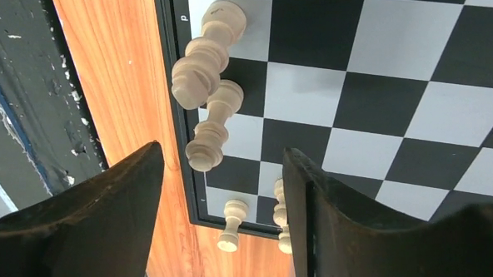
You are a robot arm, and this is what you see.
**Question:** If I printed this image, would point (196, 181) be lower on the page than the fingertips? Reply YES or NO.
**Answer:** YES

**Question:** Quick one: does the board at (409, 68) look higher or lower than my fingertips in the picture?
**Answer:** higher

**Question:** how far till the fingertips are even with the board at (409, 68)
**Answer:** approximately 3.0 cm

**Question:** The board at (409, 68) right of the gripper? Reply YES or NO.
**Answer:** YES

